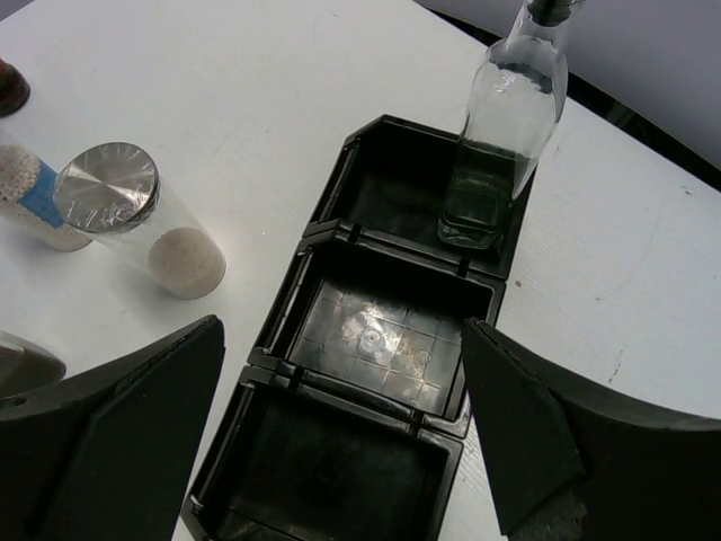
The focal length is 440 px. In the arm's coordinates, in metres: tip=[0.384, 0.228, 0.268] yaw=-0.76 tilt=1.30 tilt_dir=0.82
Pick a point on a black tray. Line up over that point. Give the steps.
Black tray: pixel (386, 186)
Where the gripper would land: (360, 398)
Error right in the picture: about 0.023 m
Error up in the picture: about 0.224 m
Picture right, in the arm's axes = (cos(yaw), sin(yaw)) = (cos(-0.76), sin(-0.76)) = (0.725, -0.689)
Picture up, in the arm's axes = (-sin(yaw), cos(yaw)) = (0.689, 0.725)
Move = error right * picture right + error up * picture up = 0.023 * (0.725, -0.689) + 0.224 * (0.689, 0.725) = (0.171, 0.147) m
Goal = tip + move = (0.384, 0.228) + (0.171, 0.147) = (0.555, 0.375) m
Distance to move = sqrt(0.171^2 + 0.147^2) = 0.225 m
Lined up before the move (within 0.02 m)? 0.225 >= 0.02, so no
